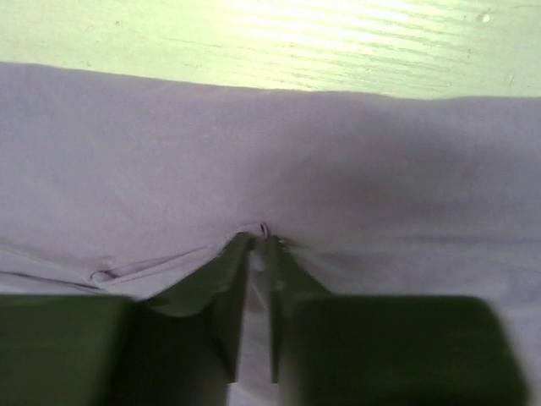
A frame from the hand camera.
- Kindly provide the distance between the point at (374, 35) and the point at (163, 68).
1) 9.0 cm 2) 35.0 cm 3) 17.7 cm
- 1
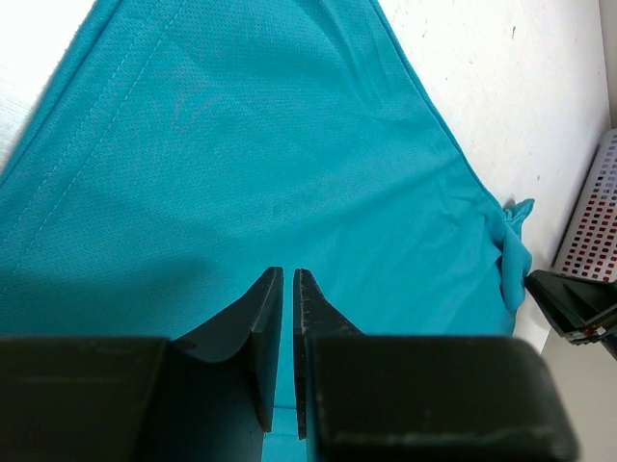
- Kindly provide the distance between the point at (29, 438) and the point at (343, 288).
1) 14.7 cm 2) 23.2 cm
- 2
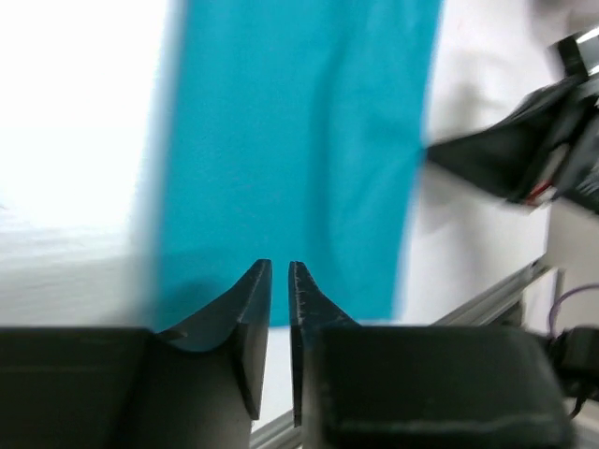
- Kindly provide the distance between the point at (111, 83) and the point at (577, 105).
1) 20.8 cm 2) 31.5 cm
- 2
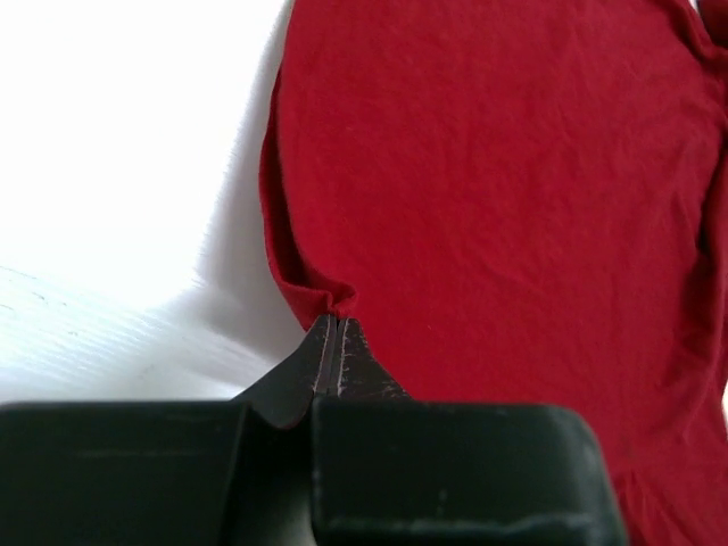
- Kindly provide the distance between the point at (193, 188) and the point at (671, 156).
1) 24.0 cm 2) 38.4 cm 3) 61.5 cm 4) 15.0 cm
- 2
